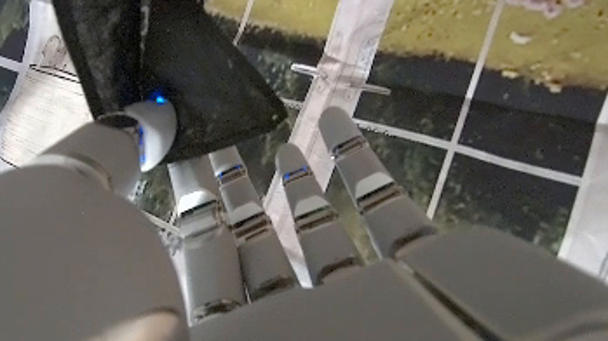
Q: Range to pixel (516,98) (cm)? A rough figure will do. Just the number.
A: 31
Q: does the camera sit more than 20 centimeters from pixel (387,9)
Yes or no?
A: yes
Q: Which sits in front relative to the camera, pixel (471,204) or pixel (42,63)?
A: pixel (471,204)
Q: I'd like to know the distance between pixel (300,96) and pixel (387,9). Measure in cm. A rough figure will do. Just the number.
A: 9
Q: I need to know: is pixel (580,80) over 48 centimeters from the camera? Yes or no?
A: no
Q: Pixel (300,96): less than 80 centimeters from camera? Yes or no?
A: yes
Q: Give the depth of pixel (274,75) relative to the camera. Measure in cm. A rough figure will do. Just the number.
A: 35
